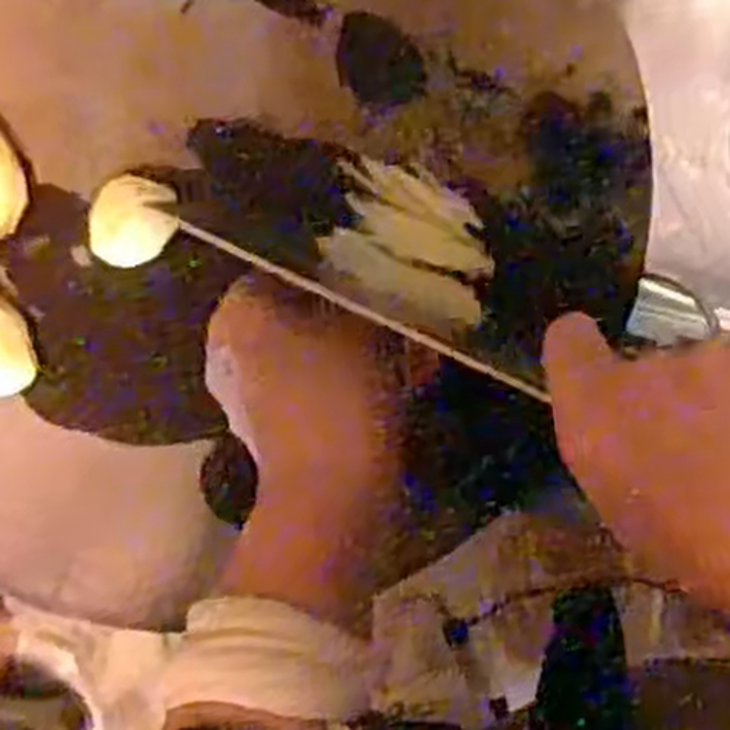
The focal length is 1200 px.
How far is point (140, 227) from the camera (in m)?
0.476
